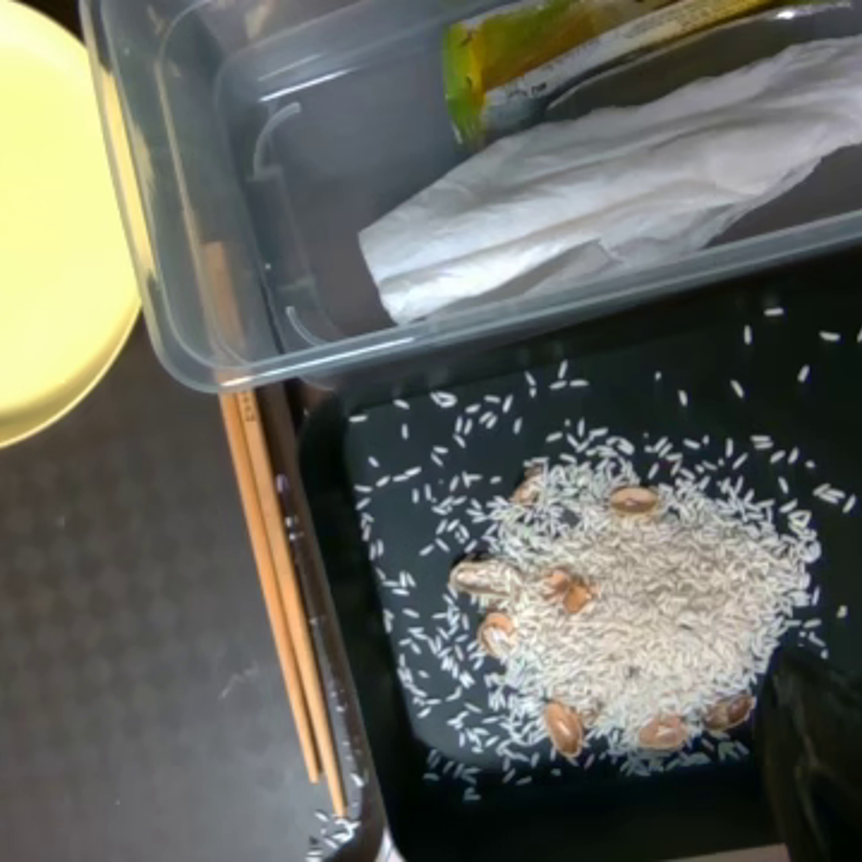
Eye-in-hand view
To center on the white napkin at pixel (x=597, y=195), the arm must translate right.
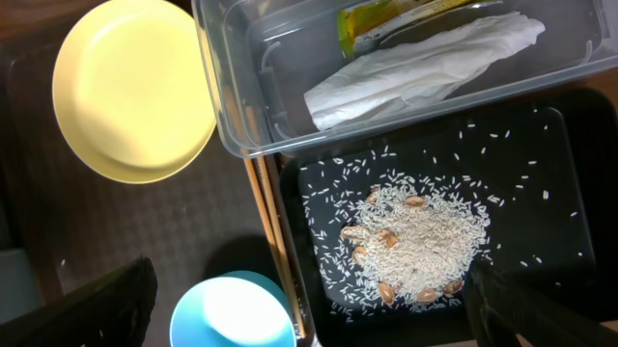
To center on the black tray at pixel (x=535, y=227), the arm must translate right.
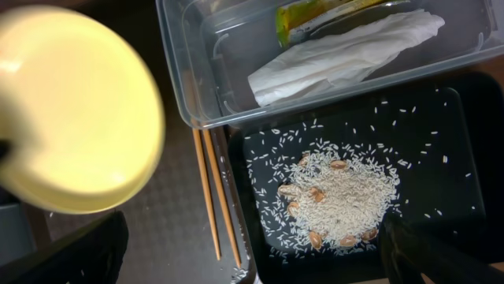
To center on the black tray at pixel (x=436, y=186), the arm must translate right.
